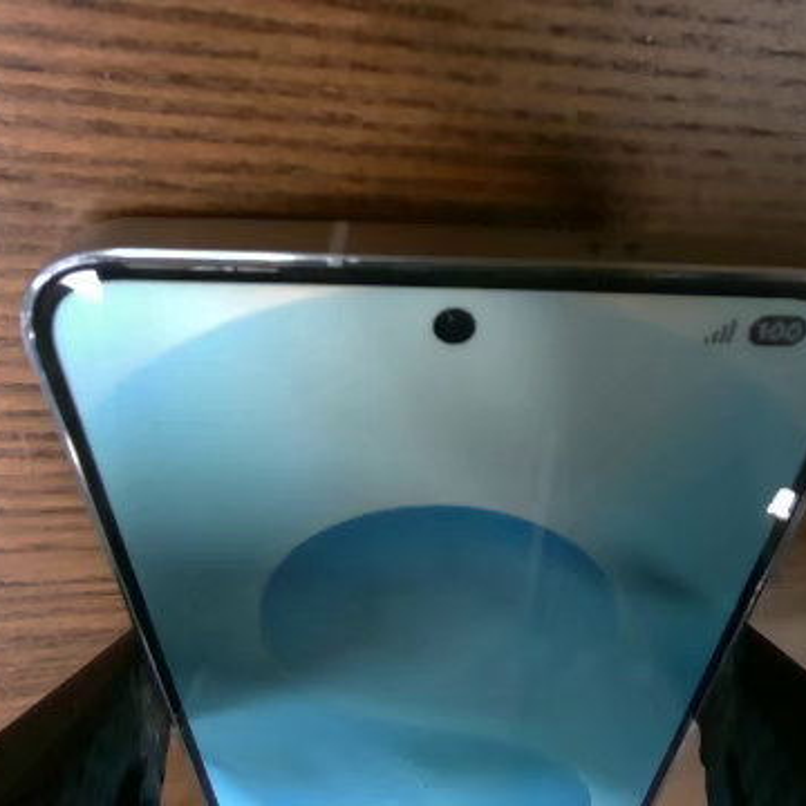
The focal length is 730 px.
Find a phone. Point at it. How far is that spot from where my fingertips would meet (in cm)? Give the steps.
Where the fingertips would meet: pixel (429, 662), depth ≈ 9.5 cm
Phone: pixel (451, 444), depth ≈ 6.4 cm
Forward = object depth - fingertip depth = 6.4 - 9.5 = -3.1 cm
Right of the fingertips ≈ 0.2 cm
Down from the fingertips ≈ -3.0 cm
Straight-line distance = sqrt(forward^2 + right^2 + down^2) = sqrt((-3.1)^2 + 0.2^2 + (-3.0)^2) = 4.3 cm
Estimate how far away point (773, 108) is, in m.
0.070
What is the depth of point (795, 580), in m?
0.126
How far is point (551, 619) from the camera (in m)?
0.078
